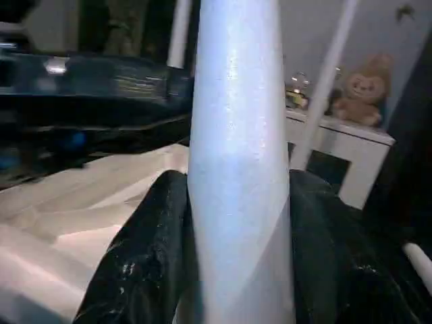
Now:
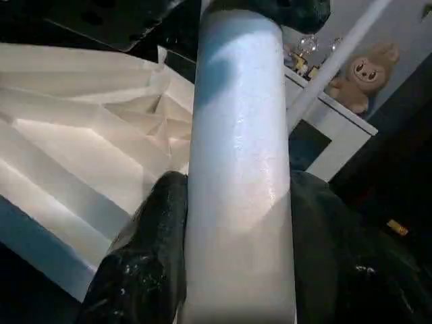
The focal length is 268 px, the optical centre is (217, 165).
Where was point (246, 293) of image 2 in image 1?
out of view
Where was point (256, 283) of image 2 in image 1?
out of view
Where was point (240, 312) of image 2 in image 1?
out of view
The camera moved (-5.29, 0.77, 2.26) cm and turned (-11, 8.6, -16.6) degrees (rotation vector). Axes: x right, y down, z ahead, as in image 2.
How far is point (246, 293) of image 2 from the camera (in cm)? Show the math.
Match in image 1: out of view, so can't triangulate
Depth ≈ 8.4 cm
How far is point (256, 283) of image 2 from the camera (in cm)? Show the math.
Match in image 1: out of view, so can't triangulate
Depth ≈ 8.5 cm
